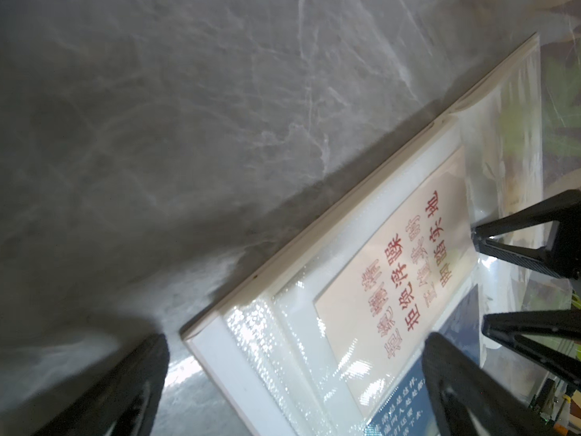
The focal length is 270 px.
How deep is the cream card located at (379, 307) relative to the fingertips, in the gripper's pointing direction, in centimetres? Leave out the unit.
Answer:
5.3
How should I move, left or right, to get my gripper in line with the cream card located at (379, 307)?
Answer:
right
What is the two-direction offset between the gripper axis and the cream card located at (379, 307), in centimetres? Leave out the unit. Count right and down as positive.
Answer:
[5.2, 3.7]
